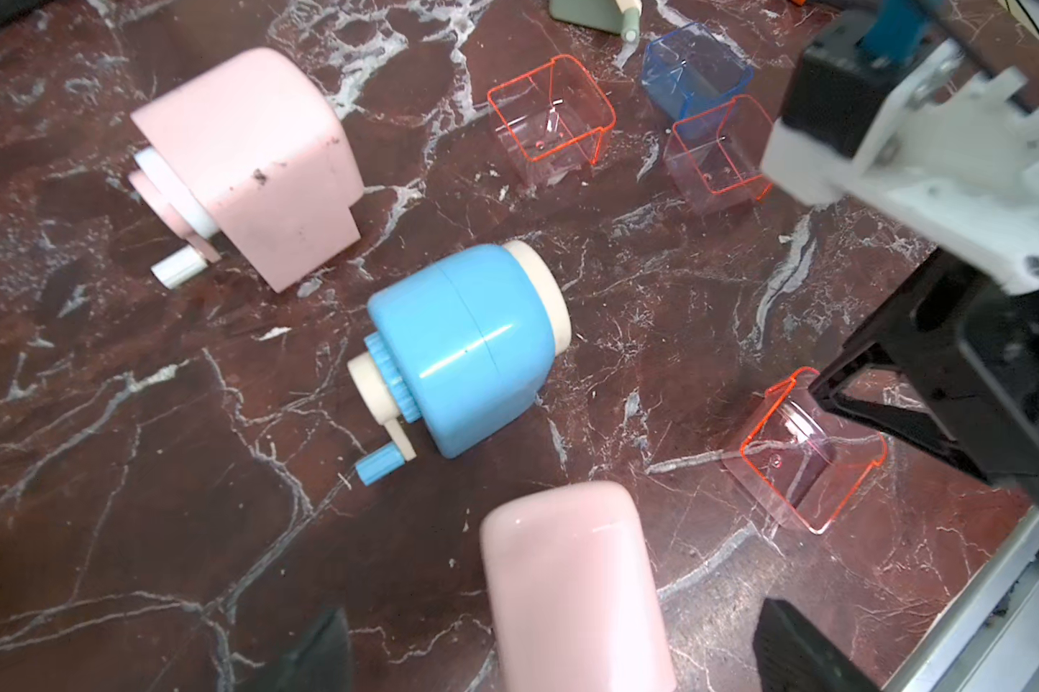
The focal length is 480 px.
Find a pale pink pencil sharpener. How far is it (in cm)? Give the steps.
Pixel: (246, 172)
Edges: (165, 222), (342, 129)
Apparent span = √((342 - 165)² + (222 - 129)²) = 200 px
Real span ≈ 9.4 cm
Depth = focal length × real span / apparent span = 480 × 9.4 / 200 = 22.6 cm
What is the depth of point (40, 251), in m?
0.267
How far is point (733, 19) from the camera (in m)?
0.404
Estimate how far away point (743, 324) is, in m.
0.326
